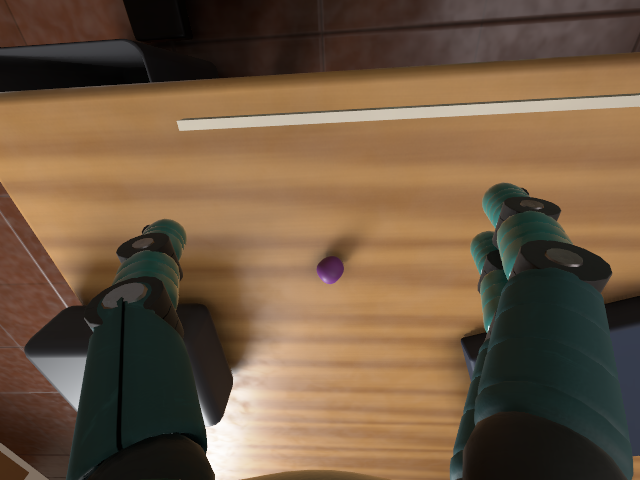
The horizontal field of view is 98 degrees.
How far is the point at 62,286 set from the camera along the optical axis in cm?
134.7

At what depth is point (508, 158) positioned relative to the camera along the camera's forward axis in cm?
23.6

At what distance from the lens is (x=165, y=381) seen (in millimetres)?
58

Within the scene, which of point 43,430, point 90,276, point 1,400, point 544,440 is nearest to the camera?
point 544,440

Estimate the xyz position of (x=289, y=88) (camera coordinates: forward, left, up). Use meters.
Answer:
(0.215, 0.023, 0.117)

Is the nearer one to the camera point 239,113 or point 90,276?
point 239,113

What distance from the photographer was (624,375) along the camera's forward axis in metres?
0.324

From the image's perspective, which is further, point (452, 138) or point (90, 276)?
point (90, 276)

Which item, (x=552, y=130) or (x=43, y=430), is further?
(x=43, y=430)

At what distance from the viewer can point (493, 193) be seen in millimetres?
112

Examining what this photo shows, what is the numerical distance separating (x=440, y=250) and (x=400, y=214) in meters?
0.061

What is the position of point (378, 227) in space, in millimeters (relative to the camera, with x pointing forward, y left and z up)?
(274, -58, 12)

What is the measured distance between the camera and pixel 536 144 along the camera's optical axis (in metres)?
0.230

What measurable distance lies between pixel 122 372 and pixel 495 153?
0.278 meters

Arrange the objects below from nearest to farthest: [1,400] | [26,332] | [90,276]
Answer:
[90,276] < [26,332] < [1,400]

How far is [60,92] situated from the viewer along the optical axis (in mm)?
224

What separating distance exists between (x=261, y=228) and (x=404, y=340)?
231mm

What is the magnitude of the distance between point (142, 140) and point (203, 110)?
0.205 feet

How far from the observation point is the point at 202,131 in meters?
0.233

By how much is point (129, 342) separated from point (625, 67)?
33.3 cm

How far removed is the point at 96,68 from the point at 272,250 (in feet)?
2.907

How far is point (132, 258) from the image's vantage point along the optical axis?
98 millimetres

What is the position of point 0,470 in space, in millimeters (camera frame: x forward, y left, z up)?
(2304, 2642, -1906)
